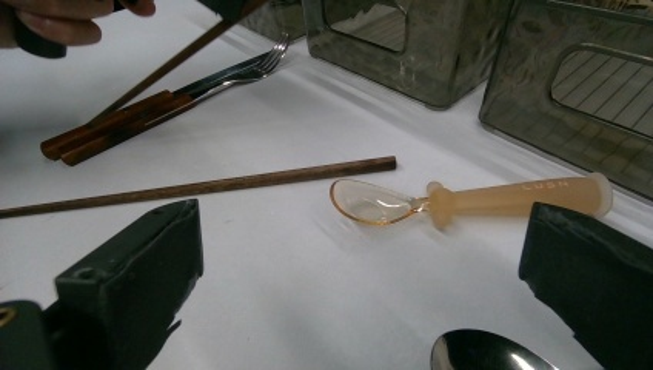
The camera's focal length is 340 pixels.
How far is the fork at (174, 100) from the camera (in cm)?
27.2
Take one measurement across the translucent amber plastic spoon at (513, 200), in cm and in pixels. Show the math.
Actual size ~ 12.8 cm
Edges: (335, 205), (610, 198)
Apparent size = sqrt((610 - 335)**2 + (205 - 198)**2) = 275 px
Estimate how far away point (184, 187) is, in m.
0.204
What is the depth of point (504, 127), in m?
0.200
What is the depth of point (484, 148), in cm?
19.8
